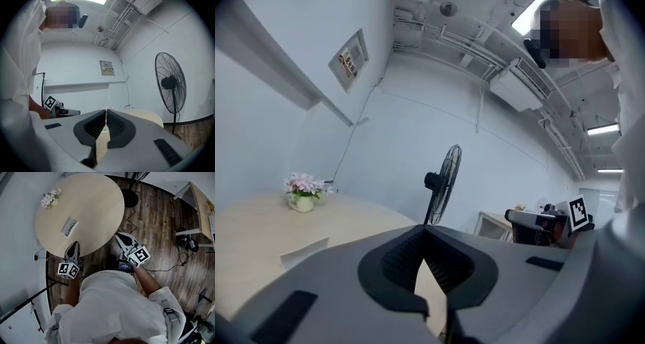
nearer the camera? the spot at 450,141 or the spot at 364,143 the spot at 364,143
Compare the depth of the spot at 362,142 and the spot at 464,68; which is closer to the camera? the spot at 362,142
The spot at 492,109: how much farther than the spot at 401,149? Close to 0.34 m.
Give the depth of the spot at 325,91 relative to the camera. Somewhere near 0.61 m.
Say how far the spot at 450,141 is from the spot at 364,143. That's roughly 1.27 m.
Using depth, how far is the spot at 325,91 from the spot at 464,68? Looks like 2.25 m.
